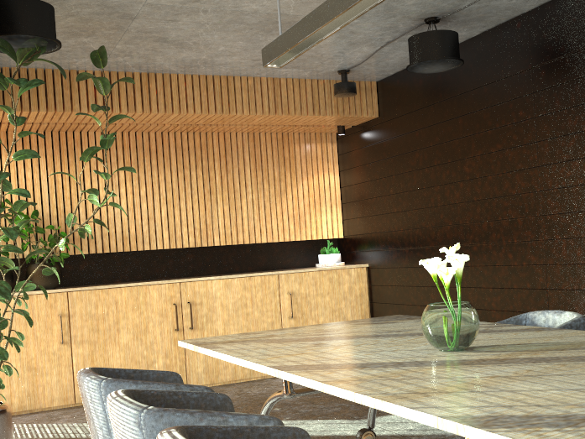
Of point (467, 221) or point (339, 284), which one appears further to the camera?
point (339, 284)

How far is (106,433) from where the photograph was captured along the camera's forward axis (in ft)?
12.0

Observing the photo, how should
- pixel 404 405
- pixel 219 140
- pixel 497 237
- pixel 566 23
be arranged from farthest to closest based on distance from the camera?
1. pixel 219 140
2. pixel 497 237
3. pixel 566 23
4. pixel 404 405

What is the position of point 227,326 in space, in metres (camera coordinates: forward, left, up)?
(8.70, 0.77, -1.25)

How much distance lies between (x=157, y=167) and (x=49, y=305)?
228 centimetres

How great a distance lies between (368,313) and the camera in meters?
9.47

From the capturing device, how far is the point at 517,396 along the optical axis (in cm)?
254

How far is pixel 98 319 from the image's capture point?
26.6ft

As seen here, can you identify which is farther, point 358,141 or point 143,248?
point 358,141

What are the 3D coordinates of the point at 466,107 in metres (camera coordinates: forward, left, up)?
(7.55, -1.76, 1.14)

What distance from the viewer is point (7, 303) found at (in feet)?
19.3

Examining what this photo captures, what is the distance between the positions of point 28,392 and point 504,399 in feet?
21.1

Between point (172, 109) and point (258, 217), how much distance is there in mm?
2062

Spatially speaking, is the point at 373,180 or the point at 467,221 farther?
the point at 373,180

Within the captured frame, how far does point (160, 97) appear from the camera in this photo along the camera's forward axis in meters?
8.03

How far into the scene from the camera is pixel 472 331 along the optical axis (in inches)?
144

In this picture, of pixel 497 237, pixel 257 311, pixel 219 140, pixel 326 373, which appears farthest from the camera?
pixel 219 140

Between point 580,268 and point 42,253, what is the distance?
563 cm

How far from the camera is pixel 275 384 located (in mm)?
8447

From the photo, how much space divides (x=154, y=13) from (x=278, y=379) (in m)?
4.50

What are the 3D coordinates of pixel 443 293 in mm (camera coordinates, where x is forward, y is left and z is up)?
(8028, -1643, -803)

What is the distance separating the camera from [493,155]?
720 centimetres

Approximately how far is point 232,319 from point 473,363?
5652mm
